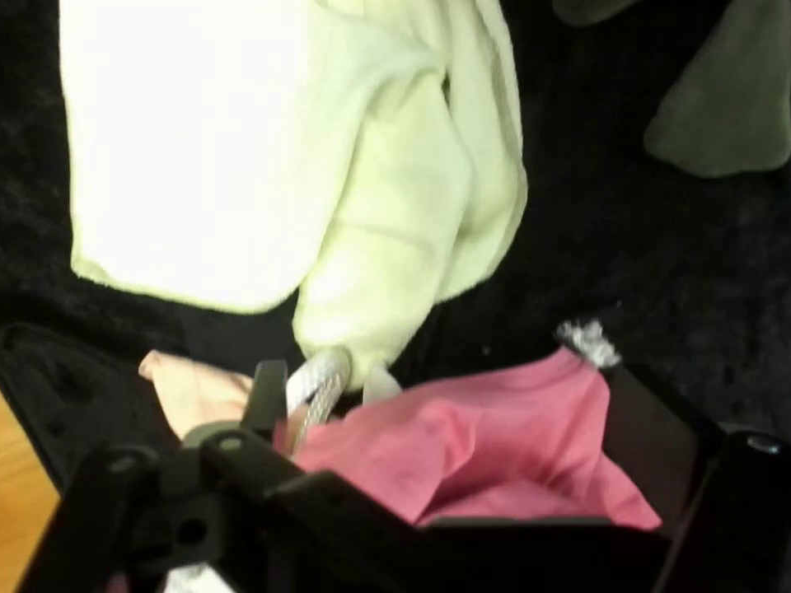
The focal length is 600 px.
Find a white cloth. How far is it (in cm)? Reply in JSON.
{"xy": [295, 126], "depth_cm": 30.4}
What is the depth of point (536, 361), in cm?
33.9
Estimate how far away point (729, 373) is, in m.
0.322
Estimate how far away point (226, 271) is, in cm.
33.8
